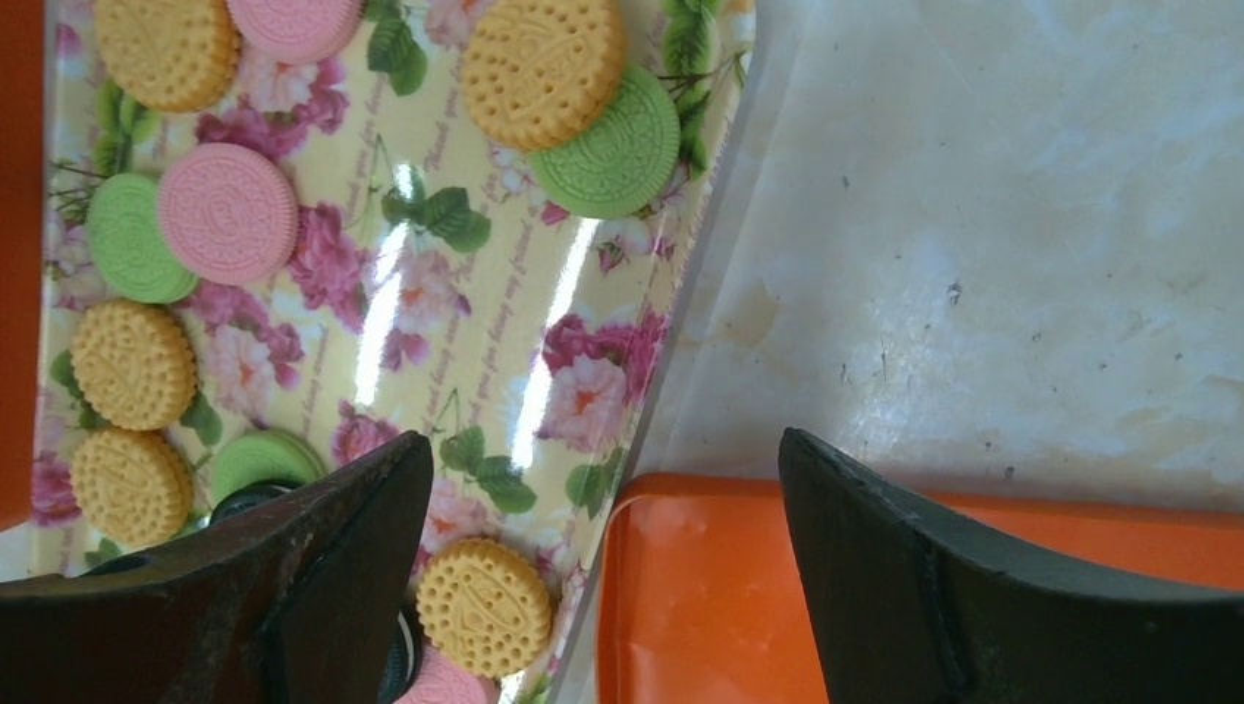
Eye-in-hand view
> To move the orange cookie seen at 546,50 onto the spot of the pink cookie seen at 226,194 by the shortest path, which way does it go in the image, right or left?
Left
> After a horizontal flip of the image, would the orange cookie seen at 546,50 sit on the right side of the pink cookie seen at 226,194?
No
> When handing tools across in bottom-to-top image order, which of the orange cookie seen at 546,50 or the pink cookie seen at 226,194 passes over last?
The orange cookie
